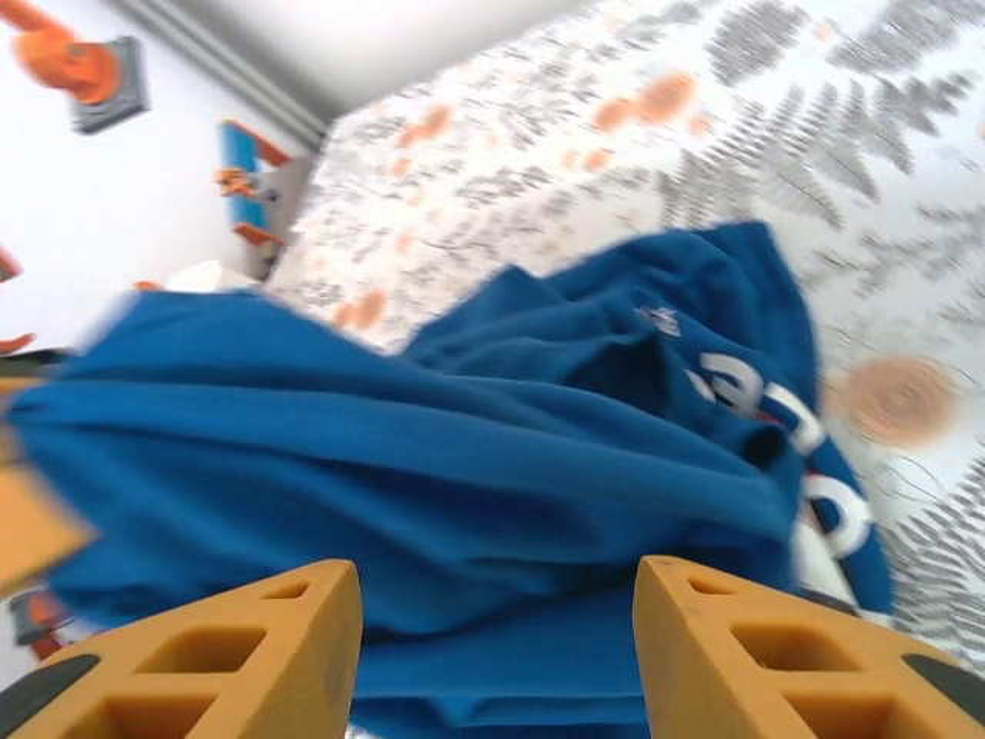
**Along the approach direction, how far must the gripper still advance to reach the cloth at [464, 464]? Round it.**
3 centimetres

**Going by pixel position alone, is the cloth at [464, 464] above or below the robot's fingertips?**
above

